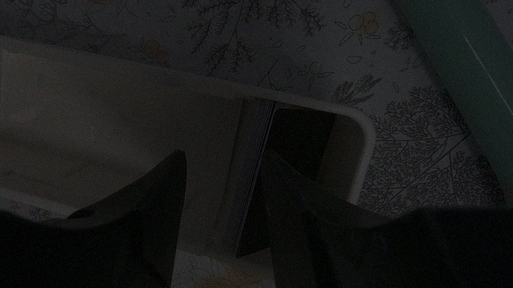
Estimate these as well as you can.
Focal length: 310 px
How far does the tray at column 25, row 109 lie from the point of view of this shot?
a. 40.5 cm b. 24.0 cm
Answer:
b. 24.0 cm
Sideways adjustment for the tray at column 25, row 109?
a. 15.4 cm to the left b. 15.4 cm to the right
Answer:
a. 15.4 cm to the left
